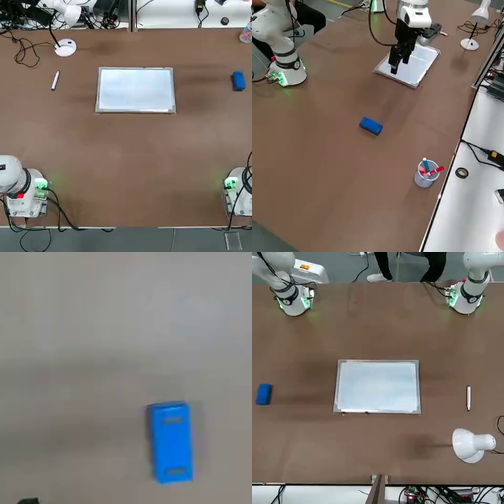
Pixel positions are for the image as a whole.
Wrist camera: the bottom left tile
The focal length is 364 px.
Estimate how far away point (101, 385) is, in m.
0.518
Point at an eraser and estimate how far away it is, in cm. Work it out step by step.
Pixel: (173, 442)
Opposite edges: (168, 402), (172, 483)
Size in the image = sqrt((172 - 168)^2 + (483 - 402)^2) = 81 px
Physical size ≈ 11.5 cm
Depth = focal length * physical size / size in the image = 364 * 11.5 / 81 = 51.7 cm
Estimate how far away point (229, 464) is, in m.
0.550
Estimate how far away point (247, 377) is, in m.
0.541
